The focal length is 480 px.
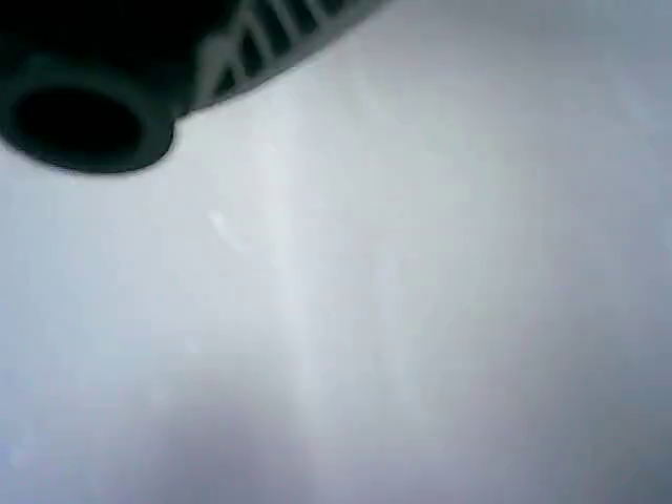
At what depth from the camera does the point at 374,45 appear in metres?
0.168

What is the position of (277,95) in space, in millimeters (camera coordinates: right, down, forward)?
(-19, -56, 178)

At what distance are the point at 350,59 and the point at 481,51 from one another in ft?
0.150

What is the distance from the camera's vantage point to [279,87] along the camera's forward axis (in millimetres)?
177

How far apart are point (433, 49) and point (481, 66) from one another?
0.018 metres

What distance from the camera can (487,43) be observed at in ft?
0.545

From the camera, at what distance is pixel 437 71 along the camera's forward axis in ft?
0.561

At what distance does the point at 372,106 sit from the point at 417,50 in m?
0.024

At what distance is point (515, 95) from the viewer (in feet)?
0.567

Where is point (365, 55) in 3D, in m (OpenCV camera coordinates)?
(0.013, -0.067, 0.170)

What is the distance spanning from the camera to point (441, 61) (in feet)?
0.556

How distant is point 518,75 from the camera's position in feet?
0.557

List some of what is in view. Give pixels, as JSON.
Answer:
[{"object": "black sleeve", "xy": [85, 120]}]

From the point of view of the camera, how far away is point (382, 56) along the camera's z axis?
17.0 cm
